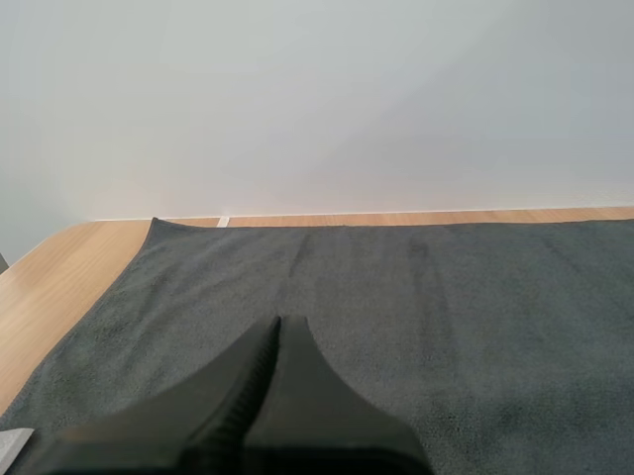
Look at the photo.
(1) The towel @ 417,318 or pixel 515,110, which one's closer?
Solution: the towel @ 417,318
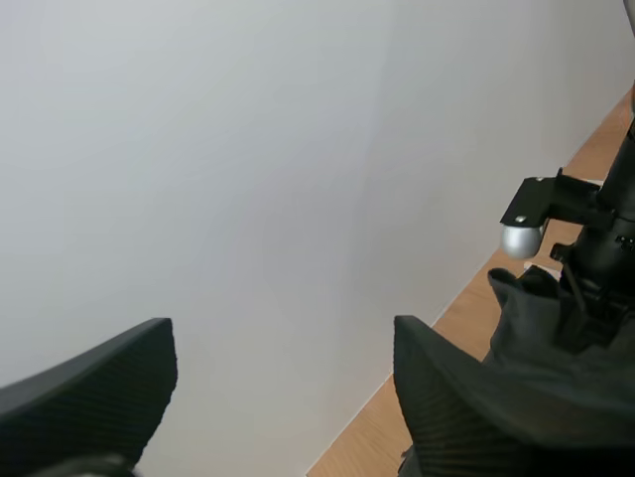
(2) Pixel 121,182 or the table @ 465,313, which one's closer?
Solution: pixel 121,182
